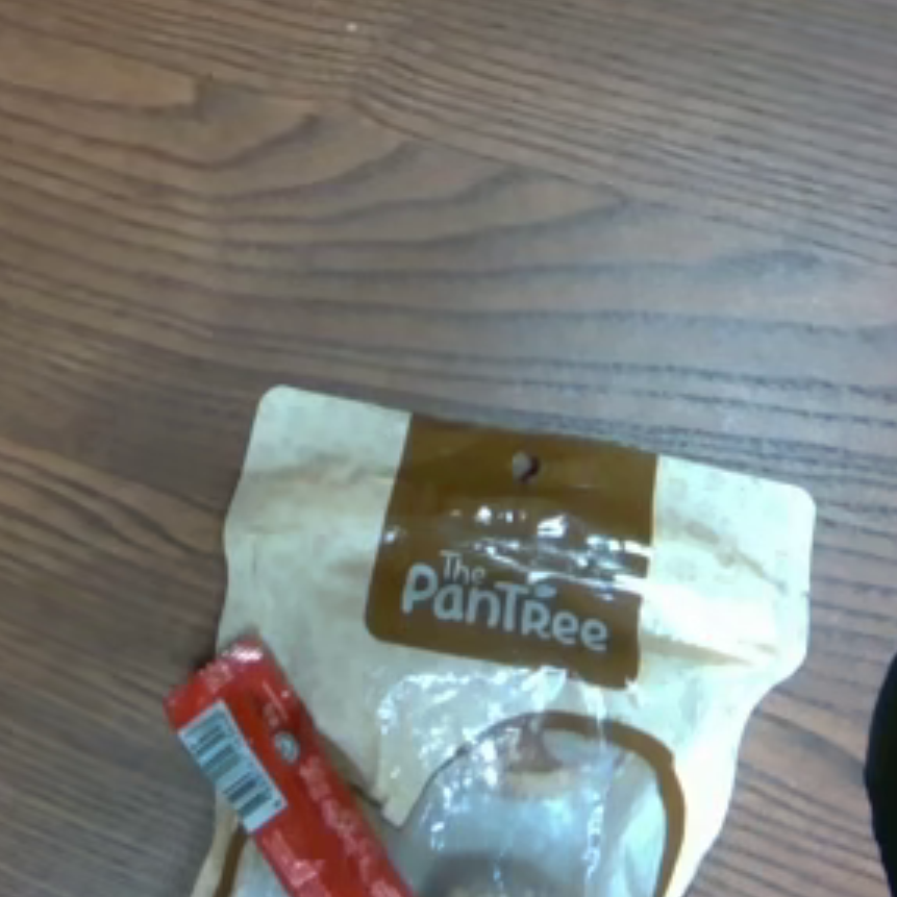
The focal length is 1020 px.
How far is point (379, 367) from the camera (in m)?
0.30
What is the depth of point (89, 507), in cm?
30.6
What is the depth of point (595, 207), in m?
0.29
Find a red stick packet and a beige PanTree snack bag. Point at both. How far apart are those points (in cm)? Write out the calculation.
Red stick packet: at (239, 717), depth ~ 27.8 cm
Beige PanTree snack bag: at (517, 595), depth ~ 27.6 cm
Offset in the image plane ~ 8.3 cm
Depth offset = 27.8 - 27.6 = 0.2 cm
Distance = sqrt(offset in the image plane**2 + depth offset**2) = sqrt(8.3**2 + 0.2**2) = 8.3 cm
